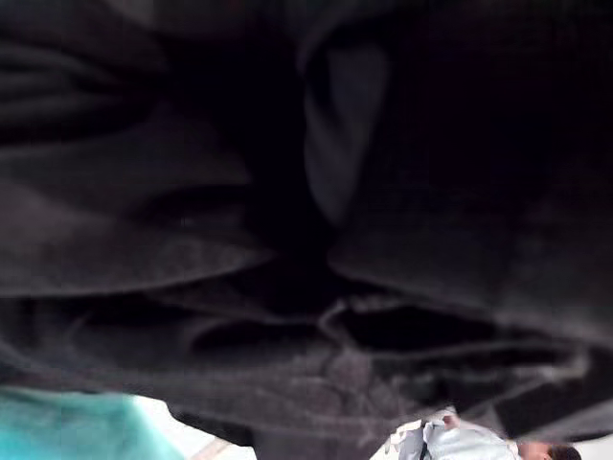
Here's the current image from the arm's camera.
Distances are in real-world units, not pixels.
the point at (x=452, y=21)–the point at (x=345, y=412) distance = 0.079 m
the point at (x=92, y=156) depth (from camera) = 0.055 m
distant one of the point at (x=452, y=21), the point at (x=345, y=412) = the point at (x=345, y=412)
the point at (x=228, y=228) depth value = 0.059 m
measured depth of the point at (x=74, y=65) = 0.051 m
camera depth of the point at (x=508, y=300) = 0.043 m
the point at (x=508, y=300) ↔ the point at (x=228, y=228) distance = 0.050 m
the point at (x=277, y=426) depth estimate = 0.072 m
